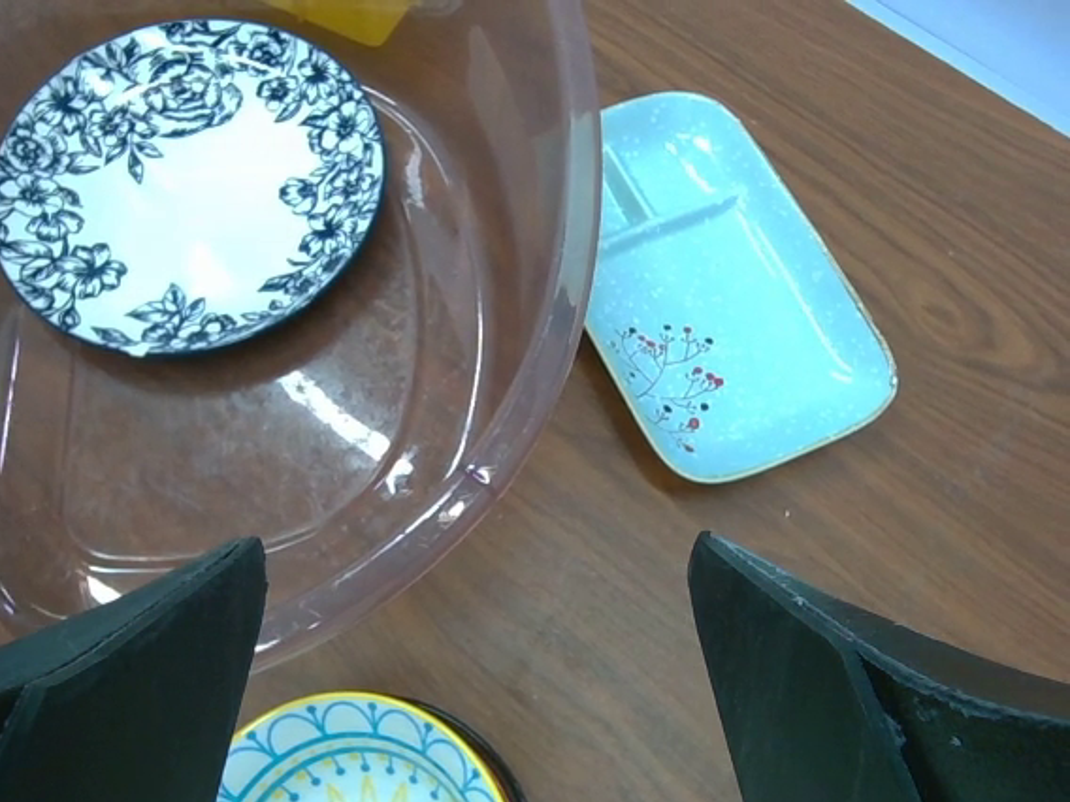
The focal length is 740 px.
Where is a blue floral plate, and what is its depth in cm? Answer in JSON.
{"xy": [189, 179], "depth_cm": 41.3}
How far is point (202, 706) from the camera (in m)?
0.12
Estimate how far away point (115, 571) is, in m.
0.36
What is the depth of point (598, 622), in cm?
35.4
